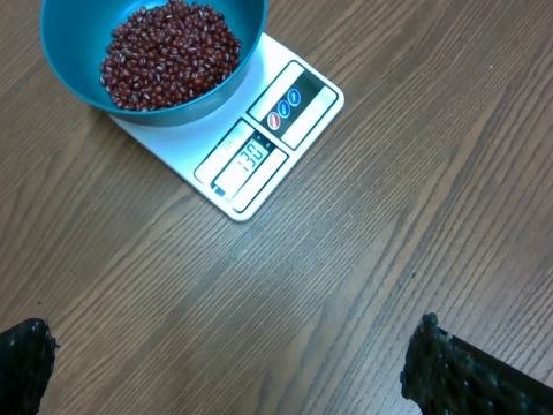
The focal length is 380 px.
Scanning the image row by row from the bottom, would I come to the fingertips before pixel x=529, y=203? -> yep
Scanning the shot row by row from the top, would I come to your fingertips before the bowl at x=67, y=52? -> nope
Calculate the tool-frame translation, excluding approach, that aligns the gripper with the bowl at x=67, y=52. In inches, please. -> 5.1 to the left / 2.1 up
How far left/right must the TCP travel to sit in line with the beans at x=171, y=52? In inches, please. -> 2.1 to the left
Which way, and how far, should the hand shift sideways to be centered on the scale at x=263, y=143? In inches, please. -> 1.0 to the right
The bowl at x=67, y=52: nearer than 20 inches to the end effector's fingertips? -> yep
